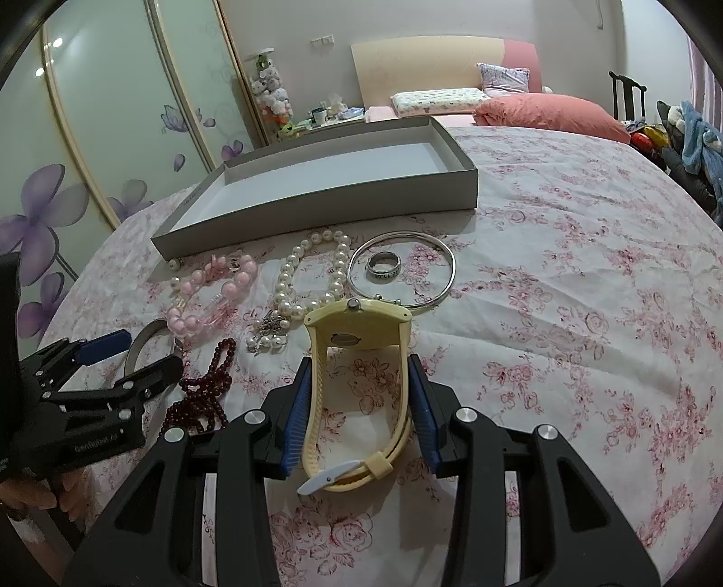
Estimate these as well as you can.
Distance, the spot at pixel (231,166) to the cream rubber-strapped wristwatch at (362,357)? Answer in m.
around 0.394 metres
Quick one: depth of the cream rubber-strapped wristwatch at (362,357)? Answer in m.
around 0.140 metres
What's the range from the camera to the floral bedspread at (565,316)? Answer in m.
around 0.126 metres
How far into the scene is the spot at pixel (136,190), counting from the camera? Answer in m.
around 0.855 metres
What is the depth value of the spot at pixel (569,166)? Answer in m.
around 0.241 metres
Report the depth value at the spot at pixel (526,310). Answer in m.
around 0.135 metres
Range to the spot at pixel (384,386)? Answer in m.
around 0.127 metres
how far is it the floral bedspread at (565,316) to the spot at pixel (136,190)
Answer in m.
around 1.390 metres
